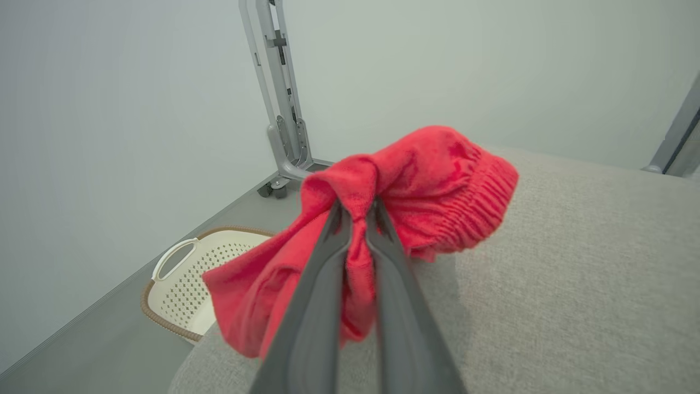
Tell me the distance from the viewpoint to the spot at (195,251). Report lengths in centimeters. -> 61.2
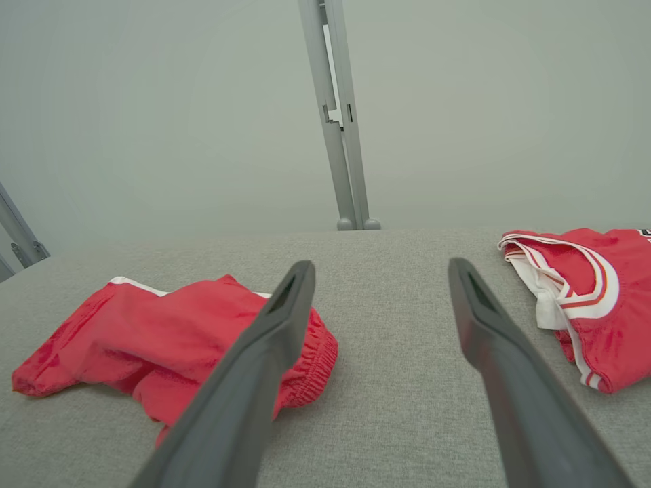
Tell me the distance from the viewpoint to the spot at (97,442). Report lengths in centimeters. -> 26.5
